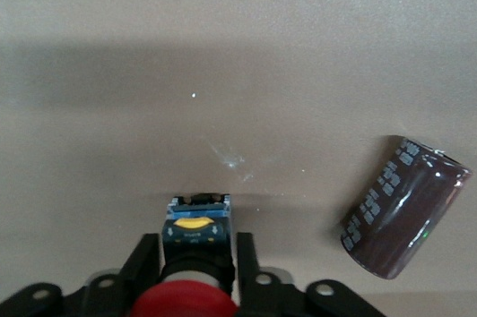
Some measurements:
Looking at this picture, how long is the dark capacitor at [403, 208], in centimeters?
6 cm
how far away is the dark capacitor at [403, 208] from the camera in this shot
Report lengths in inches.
6 in
